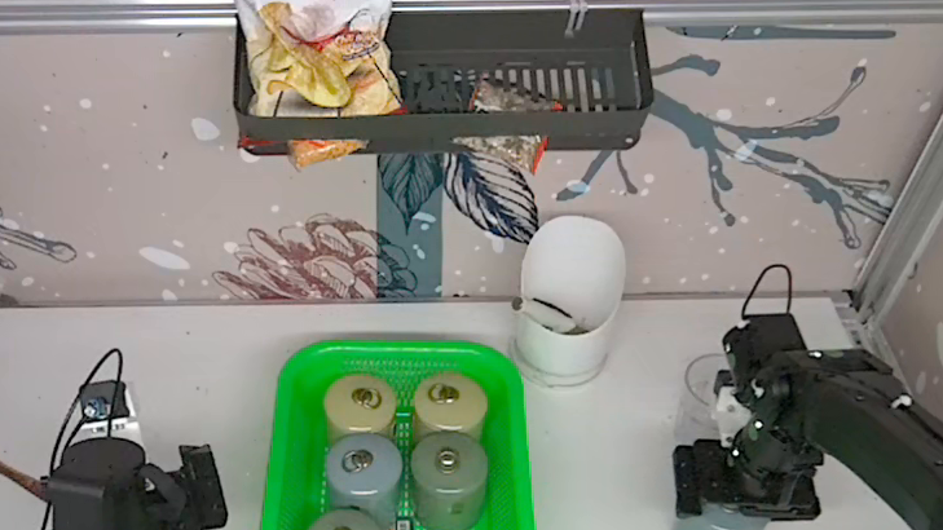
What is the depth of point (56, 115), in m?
1.074
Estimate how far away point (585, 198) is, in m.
1.177
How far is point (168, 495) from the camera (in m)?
0.662
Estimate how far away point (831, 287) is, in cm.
127.4
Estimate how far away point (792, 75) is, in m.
1.060
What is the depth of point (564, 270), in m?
1.091
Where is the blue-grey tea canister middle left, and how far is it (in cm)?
(362, 471), 95.0 cm
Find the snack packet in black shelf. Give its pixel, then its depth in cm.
(525, 150), 91.1 cm
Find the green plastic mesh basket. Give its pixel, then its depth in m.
(303, 380), 1.036 m
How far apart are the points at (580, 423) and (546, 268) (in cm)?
18.7
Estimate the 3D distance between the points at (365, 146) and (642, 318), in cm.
50.2
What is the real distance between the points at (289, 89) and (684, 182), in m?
0.548
